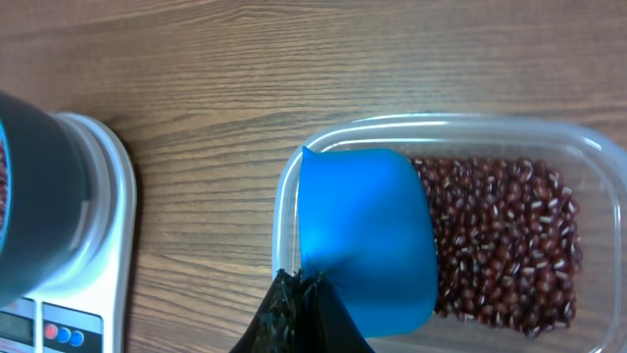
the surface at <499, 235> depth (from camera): 17cm
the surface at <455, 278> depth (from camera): 18cm
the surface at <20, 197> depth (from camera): 18cm
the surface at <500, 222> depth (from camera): 17cm
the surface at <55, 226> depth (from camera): 20cm
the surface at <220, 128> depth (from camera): 26cm
